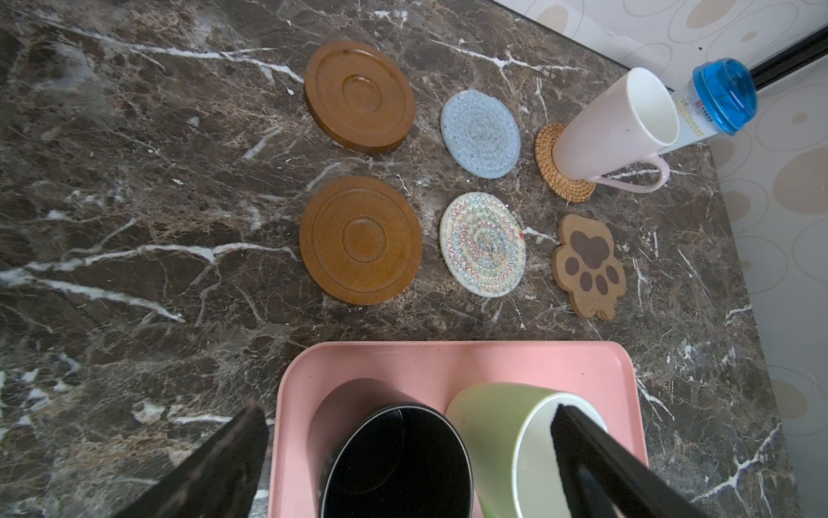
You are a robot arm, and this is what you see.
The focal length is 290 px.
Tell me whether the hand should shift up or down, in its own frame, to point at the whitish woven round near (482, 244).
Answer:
down
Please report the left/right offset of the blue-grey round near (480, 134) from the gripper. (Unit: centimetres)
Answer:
right 8
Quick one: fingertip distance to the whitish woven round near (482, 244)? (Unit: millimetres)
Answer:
230
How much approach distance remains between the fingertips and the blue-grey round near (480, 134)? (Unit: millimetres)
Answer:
297
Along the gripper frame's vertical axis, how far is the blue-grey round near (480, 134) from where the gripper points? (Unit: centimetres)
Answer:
up 6
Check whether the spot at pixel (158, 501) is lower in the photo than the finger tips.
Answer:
yes
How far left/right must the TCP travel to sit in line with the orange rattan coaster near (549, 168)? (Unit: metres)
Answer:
right 0.18
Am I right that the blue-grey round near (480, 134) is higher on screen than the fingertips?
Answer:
yes
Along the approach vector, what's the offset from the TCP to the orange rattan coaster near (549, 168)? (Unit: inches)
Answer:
12
